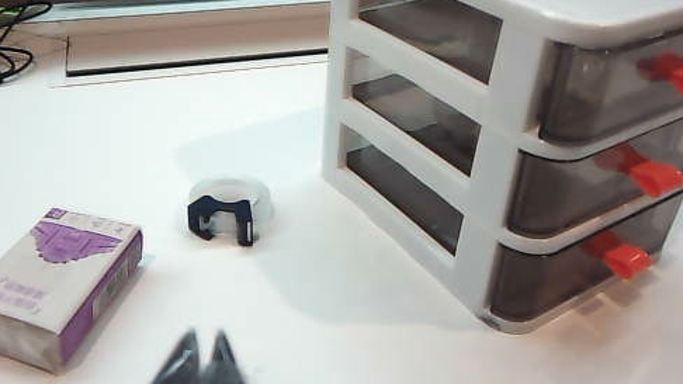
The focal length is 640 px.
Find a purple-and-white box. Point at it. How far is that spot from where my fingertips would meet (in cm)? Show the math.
Where the fingertips would meet: pixel (206, 360), depth ~ 9.5 cm
Purple-and-white box: pixel (55, 286), depth ~ 29.2 cm
Forward = object depth - fingertip depth = 29.2 - 9.5 = 19.7 cm
Right of the fingertips ~ -8.8 cm
Down from the fingertips ~ 4.5 cm
Straight-line distance = sqrt(forward**2 + right**2 + down**2) = sqrt(19.7**2 + (-8.8)**2 + 4.5**2) = 22.0 cm
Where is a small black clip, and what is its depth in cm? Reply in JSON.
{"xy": [222, 213], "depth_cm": 35.9}
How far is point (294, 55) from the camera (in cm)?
59.1
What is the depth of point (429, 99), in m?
0.327
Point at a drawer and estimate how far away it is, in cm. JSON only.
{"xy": [510, 103], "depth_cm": 26.6}
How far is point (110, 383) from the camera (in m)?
0.280
